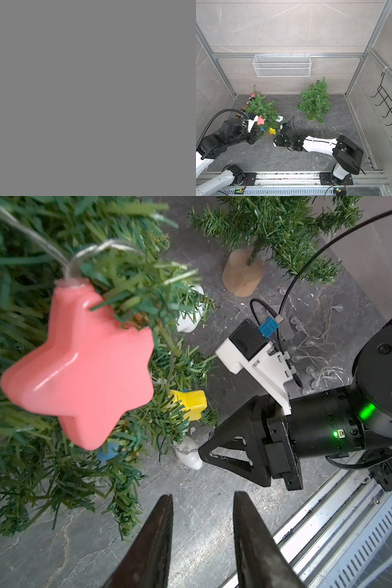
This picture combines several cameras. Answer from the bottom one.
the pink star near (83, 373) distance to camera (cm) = 7.9
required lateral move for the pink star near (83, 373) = left
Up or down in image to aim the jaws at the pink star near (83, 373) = up
